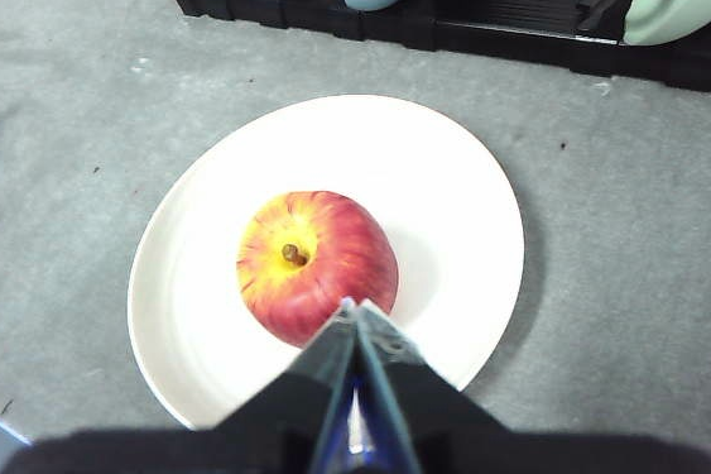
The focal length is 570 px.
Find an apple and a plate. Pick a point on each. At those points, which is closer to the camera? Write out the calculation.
Apple: at (315, 249), depth: about 23.4 cm
Plate: at (438, 192), depth: about 30.3 cm
Compare the depths: 23.4 < 30.3
Closer: apple
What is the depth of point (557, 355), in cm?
25.4
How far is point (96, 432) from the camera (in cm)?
5.8
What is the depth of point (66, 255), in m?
0.353
